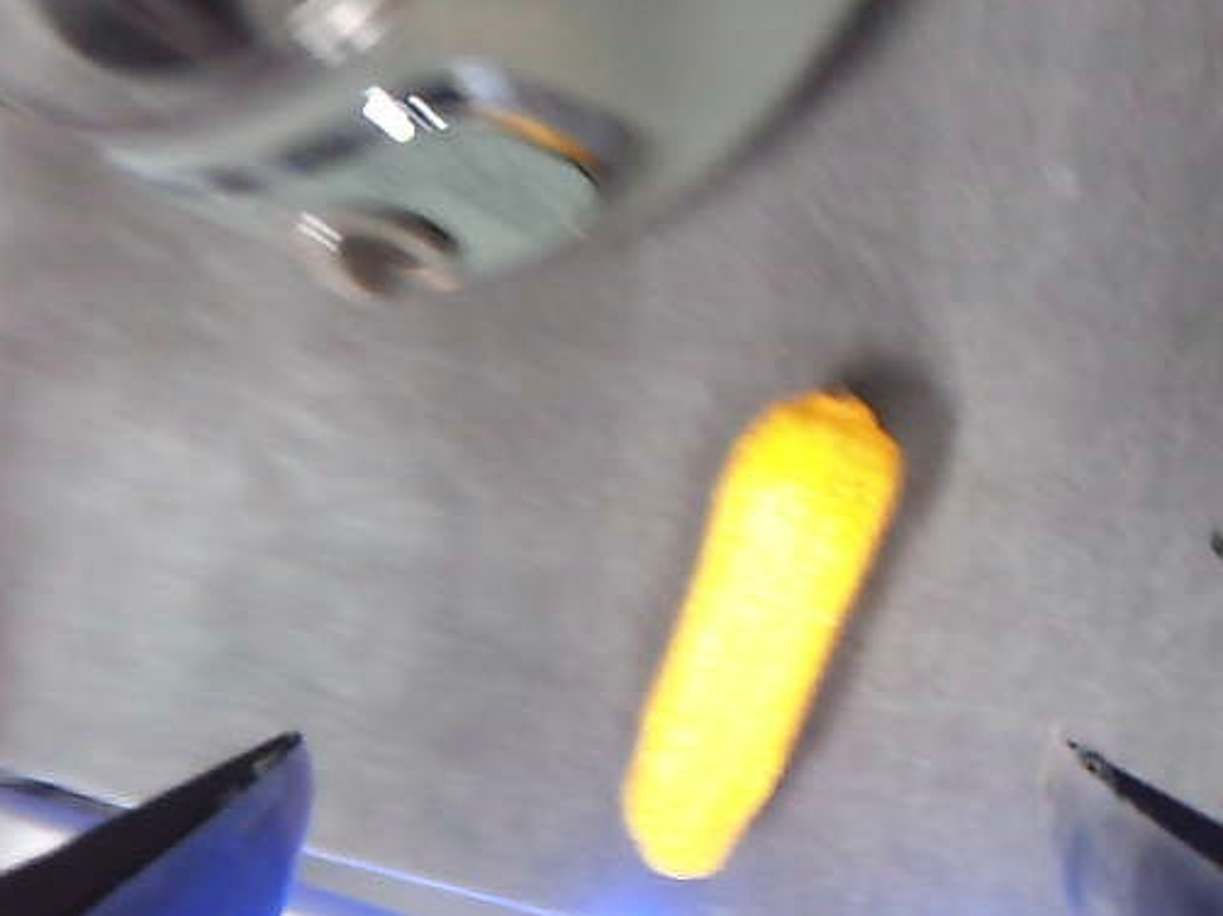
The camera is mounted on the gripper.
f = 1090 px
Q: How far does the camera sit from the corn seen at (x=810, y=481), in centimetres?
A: 25.8 centimetres
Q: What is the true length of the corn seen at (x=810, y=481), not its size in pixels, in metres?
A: 0.138 metres
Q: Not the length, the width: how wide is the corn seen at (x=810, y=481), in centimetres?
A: 3.8 centimetres
